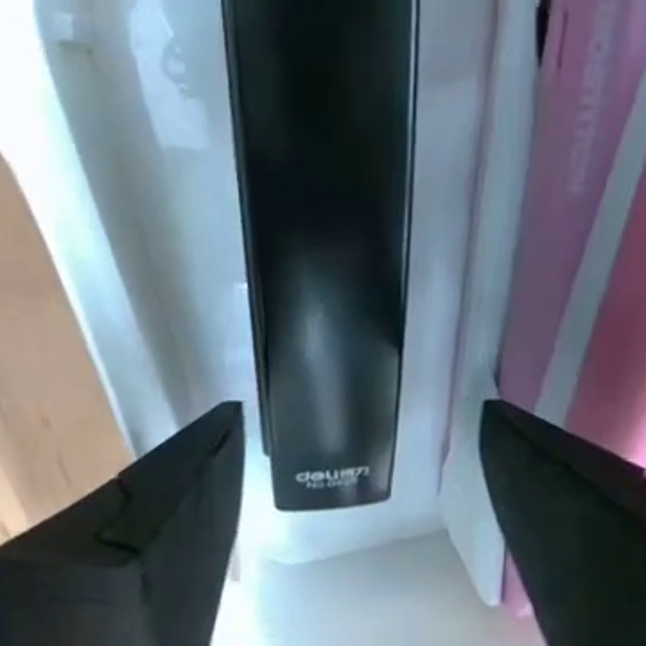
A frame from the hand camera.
Compared with the jaws, the white bin at (135, 270) is off to the left.
For the fingers to line up with the black stapler at (322, 253), the hand should shift one centimetre to the left.
The gripper, to aim squarely at the white bin at (135, 270), must move in the image up.
In the pointing direction, the distance still to close between the jaws and the white bin at (135, 270) is four centimetres.
